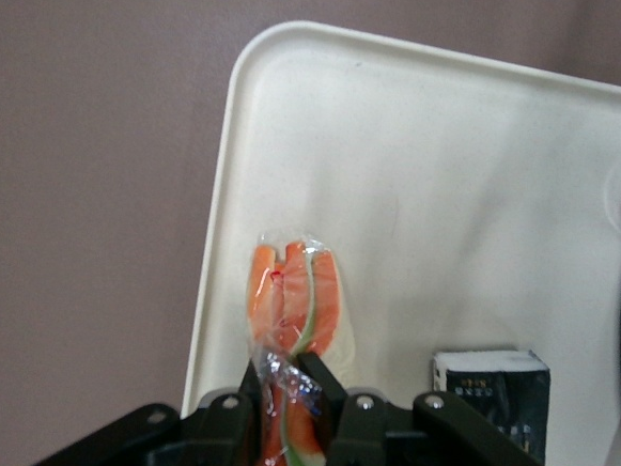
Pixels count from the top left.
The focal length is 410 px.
[request] Length of the straight line joining the surface at 82,215 and the surface at 594,51, in inches?
[reply] roughly 11in
[request] I'd like the distance from the camera to the large flat cream tray located at 421,183. I need it in inches.
[reply] roughly 8in
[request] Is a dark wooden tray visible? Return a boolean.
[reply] false
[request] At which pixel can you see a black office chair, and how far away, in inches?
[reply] I can't tell, because I don't see any black office chair.
[request] In terms of distance from the camera, does the surface at 428,400 exceed the surface at 31,187? Return a boolean.
[reply] false
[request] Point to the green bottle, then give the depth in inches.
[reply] I can't tell, because I don't see any green bottle.
[request] From where this photo was taken, how far away is the small black carton, in inches?
[reply] roughly 8in
